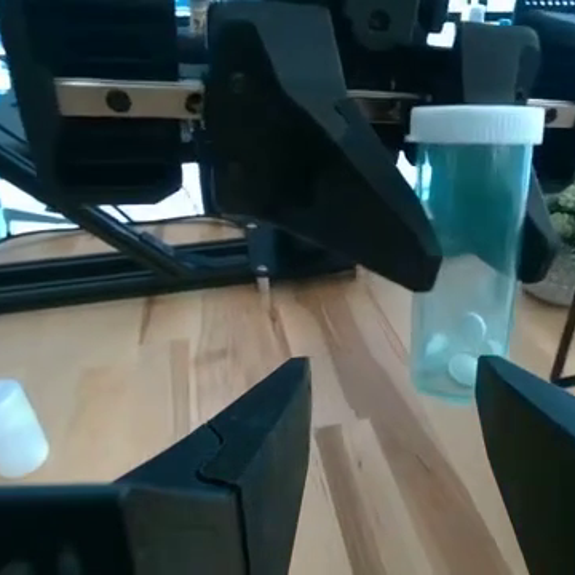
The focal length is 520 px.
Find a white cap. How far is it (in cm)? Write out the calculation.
Location: (444, 125)
Edges: (411, 125), (543, 125)
Size in pixels = 543 - 411 = 132 px
Actual size: about 2.6 cm
Depth = focal length * actual size / size in pixels = 520 * 2.6 / 132 = 10.2 cm
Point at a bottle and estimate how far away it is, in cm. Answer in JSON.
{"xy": [476, 141], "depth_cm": 9.9}
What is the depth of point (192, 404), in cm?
40.1
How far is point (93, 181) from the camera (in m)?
0.143
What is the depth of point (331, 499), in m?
0.332
